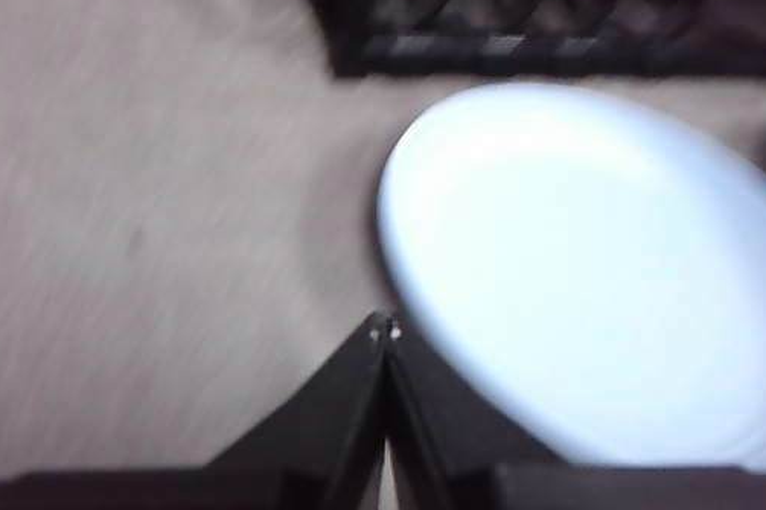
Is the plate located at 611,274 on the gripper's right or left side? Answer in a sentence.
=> From the hand's current position, the plate located at 611,274 is to the right.
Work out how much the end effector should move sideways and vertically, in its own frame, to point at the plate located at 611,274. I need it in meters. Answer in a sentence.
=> Aligning the claw with the plate located at 611,274 in the gripper frame takes 0.096 m right and 0.062 m down.
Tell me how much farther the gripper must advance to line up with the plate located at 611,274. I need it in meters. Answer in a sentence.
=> Along the gripper's pointing direction, the plate located at 611,274 lies ahead of the fingertips by 0.147 m.
